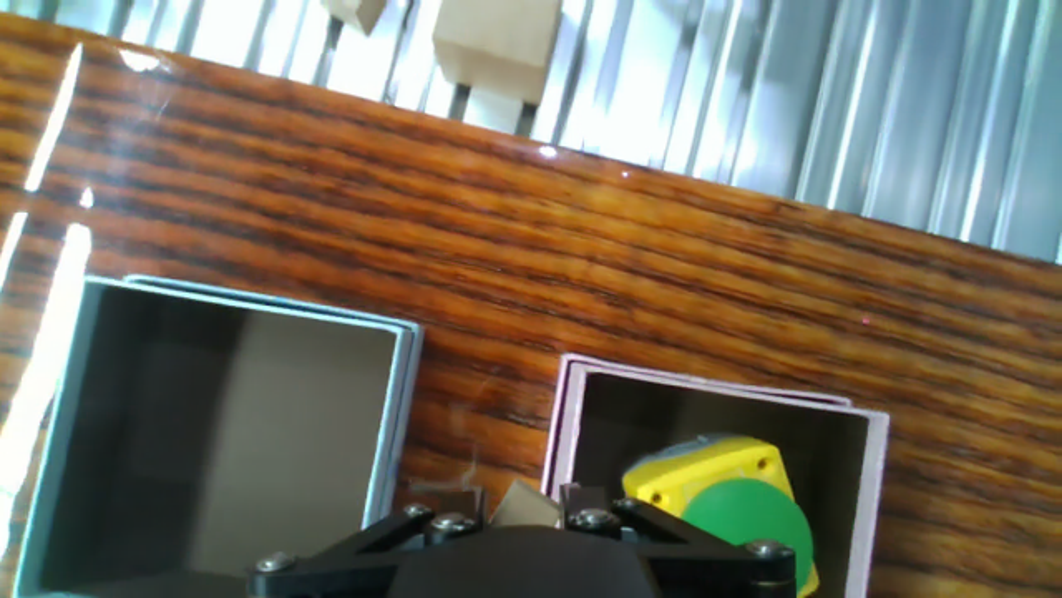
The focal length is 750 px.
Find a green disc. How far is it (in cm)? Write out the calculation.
Position in the image: (739, 509)
Edge pixels: (706, 489), (812, 552)
Apparent span = √((812 − 706)² + (552 − 489)²) = 123 px
Physical span ≈ 5.0 cm
Distance from the camera = focal length × physical span ÷ apparent span = 750 × 5.0 ÷ 123 = 30.5 cm
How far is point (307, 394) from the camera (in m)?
0.402
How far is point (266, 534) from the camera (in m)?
0.397
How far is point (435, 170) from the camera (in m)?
0.420
